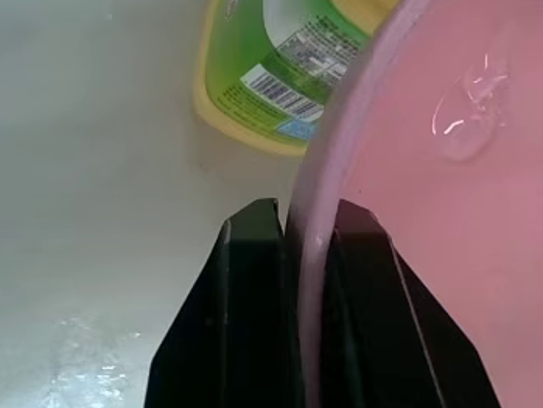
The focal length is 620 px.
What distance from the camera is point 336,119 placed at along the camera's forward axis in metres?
0.075

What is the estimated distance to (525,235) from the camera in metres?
0.142

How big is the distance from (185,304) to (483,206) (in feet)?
0.289

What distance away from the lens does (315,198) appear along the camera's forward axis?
7.4 cm

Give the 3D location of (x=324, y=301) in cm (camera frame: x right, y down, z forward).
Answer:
(0.6, 1.2, 7.4)

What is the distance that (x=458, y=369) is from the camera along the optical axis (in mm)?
66

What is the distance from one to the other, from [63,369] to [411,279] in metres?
0.209

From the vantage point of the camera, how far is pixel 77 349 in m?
0.251

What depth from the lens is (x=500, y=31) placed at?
117 mm

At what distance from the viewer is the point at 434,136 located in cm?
12.3

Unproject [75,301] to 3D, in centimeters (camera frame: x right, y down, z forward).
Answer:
(-8.0, 4.0, 25.2)

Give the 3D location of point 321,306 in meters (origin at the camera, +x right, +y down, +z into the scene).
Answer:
(0.006, 0.012, 0.075)

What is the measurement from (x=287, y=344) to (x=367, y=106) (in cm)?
3.0

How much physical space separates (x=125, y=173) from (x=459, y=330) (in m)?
0.211

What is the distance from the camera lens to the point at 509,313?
0.144m

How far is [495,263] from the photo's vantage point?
0.141m

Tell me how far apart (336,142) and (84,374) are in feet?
0.686
